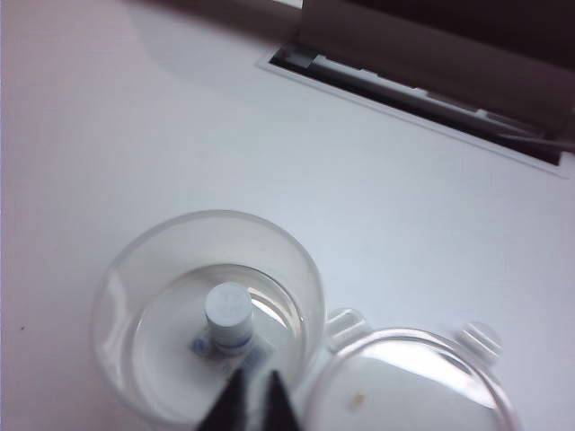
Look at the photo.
(1) Of pixel (367, 351) and pixel (119, 61), which sits deeper in the scene? Answer in JSON.
Solution: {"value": "pixel (119, 61)"}
(2) Estimate how far from the lens pixel (387, 211) is. Give it in m. A rough figure will do. Answer in JSON.
Solution: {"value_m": 0.41}
(3) Pixel (454, 238) is less than 0.17 m from camera, true? Answer in JSON.
Solution: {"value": false}
(4) How far does the camera sit from pixel (402, 400) (m)? A rough figure will do. Answer in JSON.
Solution: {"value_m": 0.31}
(5) Pixel (557, 34): less than 0.3 m from camera? Answer in JSON.
Solution: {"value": false}
(6) Distance from pixel (557, 34) to pixel (454, 238) (m)? A rough figure will do. Answer in JSON.
Solution: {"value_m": 0.28}
(7) I want to know how far pixel (30, 207) is from the camera. Give it in m. A rough figure will do. Answer in JSON.
Solution: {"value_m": 0.40}
